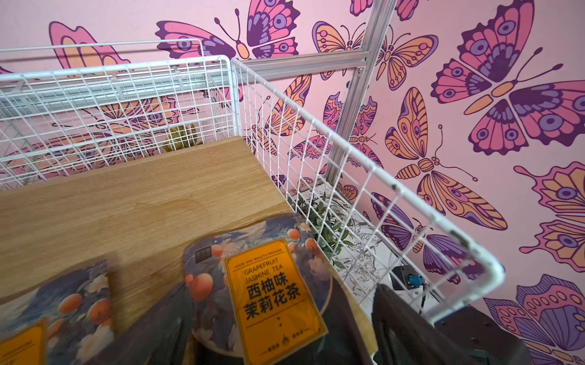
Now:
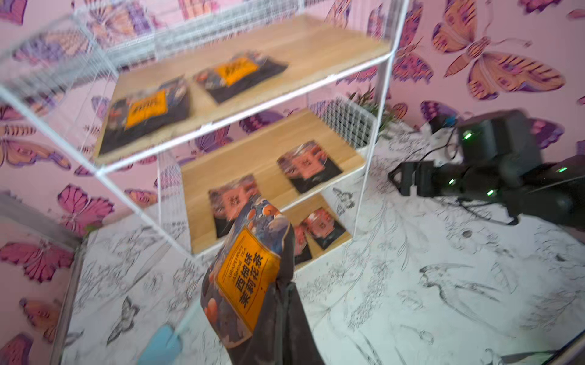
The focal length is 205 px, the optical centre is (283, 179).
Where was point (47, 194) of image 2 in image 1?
out of view
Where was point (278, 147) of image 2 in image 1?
hidden
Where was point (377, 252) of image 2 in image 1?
out of view
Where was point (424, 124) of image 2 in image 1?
[373, 214]
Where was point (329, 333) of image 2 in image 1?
out of view
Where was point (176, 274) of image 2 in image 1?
out of view
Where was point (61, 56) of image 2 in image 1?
out of view
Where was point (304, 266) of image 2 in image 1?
out of view
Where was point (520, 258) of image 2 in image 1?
out of view
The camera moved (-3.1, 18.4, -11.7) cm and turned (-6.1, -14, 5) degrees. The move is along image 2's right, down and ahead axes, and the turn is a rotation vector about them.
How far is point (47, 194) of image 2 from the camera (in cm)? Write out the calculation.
Same point in image 1: out of view, so can't triangulate
Estimated depth ≈ 54.3 cm
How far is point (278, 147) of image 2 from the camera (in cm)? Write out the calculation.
Same point in image 1: hidden, so can't triangulate
Estimated depth ≈ 38.5 cm
